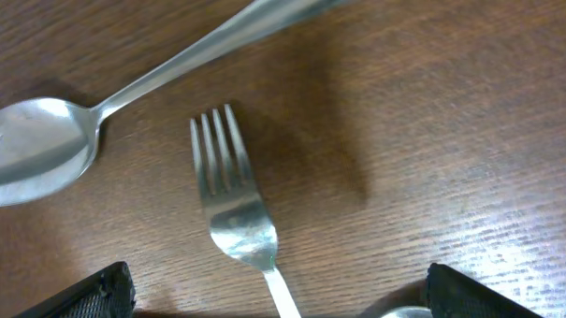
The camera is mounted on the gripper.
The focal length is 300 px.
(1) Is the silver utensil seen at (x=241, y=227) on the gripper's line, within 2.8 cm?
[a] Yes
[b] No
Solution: a
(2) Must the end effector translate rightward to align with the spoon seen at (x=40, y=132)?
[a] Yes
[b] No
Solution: b
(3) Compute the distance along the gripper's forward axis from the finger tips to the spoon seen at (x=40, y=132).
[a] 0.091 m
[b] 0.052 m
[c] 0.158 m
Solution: b
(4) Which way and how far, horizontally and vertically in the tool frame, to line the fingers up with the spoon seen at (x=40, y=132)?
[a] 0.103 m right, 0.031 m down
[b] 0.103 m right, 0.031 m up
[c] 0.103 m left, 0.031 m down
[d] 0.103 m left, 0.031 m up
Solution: d
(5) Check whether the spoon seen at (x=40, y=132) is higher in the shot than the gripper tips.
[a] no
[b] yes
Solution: b
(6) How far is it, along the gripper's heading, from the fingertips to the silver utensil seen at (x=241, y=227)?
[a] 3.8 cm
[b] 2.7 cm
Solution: b
